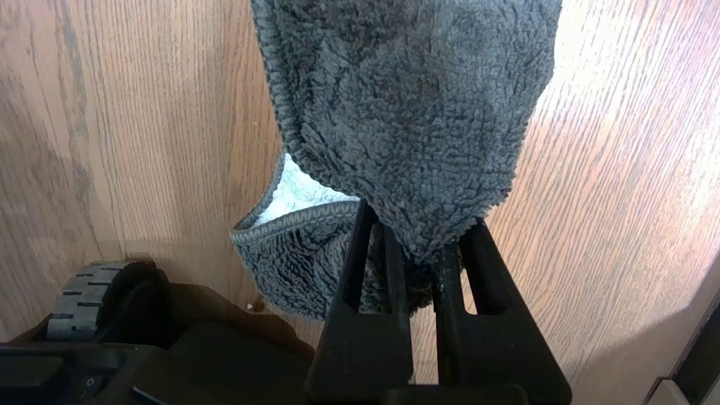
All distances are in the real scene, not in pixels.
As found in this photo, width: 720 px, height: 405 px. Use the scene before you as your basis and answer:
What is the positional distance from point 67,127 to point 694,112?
25.22 inches

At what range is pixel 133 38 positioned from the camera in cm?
40.8

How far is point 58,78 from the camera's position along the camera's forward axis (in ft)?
1.414

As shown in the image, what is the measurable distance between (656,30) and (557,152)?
0.139 meters

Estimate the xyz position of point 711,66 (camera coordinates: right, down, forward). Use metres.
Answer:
(0.334, -0.129, 0.380)

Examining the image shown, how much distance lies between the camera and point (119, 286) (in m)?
0.442

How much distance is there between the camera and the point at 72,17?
15.95 inches

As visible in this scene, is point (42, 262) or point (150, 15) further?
point (42, 262)

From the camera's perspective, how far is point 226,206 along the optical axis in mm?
473

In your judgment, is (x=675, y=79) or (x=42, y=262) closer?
(x=675, y=79)

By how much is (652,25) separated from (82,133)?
1.885 feet

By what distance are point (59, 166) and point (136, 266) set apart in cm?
13.8

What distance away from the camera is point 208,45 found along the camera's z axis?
0.405 metres

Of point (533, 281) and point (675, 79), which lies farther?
point (533, 281)

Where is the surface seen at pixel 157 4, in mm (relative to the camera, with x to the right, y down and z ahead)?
(-187, -183, 393)

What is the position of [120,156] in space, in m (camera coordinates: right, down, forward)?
(-0.257, -0.049, 0.461)

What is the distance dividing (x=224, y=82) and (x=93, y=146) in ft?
0.547

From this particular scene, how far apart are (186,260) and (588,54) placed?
1.583ft

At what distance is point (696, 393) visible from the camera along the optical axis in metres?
0.483

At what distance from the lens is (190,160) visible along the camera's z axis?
45.5 cm

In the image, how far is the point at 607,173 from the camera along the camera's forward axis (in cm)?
42.8
